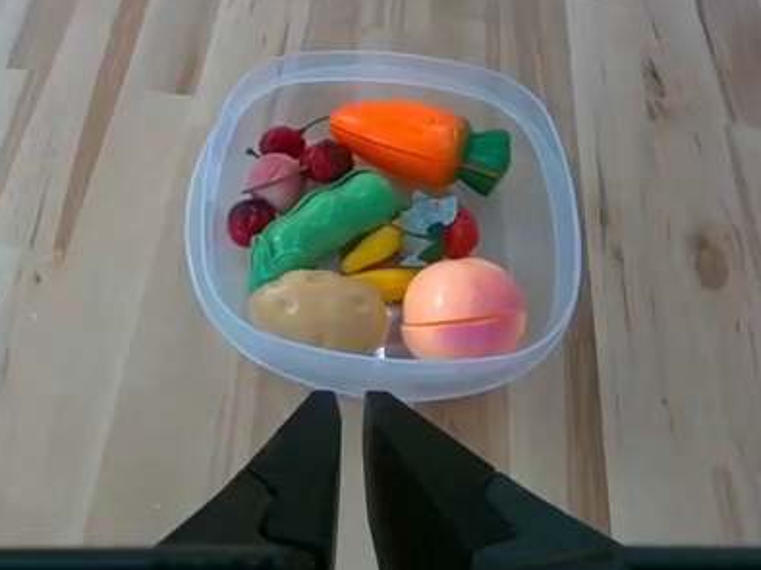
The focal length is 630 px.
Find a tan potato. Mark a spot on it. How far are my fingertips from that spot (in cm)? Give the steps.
Where the fingertips would meet: at (362, 425), depth ≈ 11.0 cm
Tan potato: at (313, 308), depth ≈ 27.1 cm
Ahead = object depth - fingertip depth = 27.1 - 11.0 = 16.1 cm
Right of the fingertips ≈ -0.6 cm
Down from the fingertips ≈ -2.2 cm
Straight-line distance = sqrt(ahead^2 + right^2 + down^2) = sqrt(16.1^2 + (-0.6)^2 + (-2.2)^2) = 16.3 cm
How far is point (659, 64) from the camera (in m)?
0.394
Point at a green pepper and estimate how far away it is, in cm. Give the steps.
Location: (358, 203)
Edges: (250, 267), (389, 183)
Size in the image = sqrt((389 - 250)^2 + (267 - 183)^2) = 162 px
Actual size ≈ 7.8 cm
Distance from the camera = focal length * actual size / size in the image = 630 * 7.8 / 162 = 30.3 cm
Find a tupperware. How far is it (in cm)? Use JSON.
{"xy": [306, 84], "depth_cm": 37.5}
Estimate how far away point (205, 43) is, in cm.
38.4
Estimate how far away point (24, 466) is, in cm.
27.2
